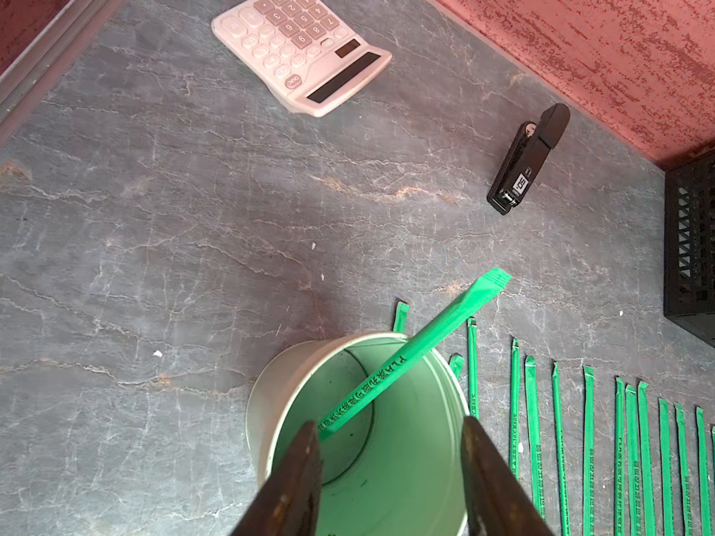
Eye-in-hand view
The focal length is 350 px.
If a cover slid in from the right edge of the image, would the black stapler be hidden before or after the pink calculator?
before

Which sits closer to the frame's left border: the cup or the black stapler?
the cup

